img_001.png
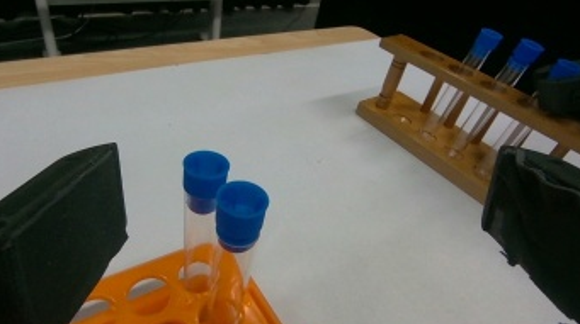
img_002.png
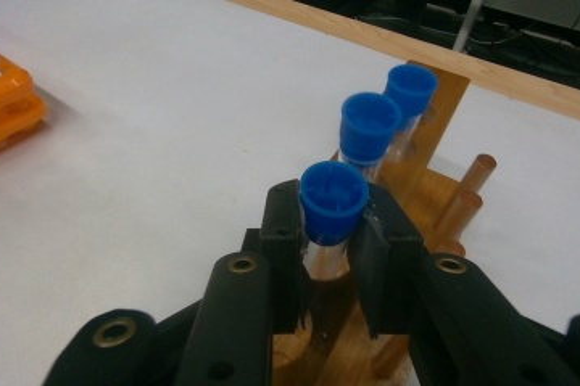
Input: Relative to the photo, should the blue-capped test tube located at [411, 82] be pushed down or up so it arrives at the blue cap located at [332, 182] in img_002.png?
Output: Down
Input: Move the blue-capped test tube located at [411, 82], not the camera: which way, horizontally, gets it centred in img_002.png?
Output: Left
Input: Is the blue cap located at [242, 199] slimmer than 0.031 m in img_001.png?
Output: Yes
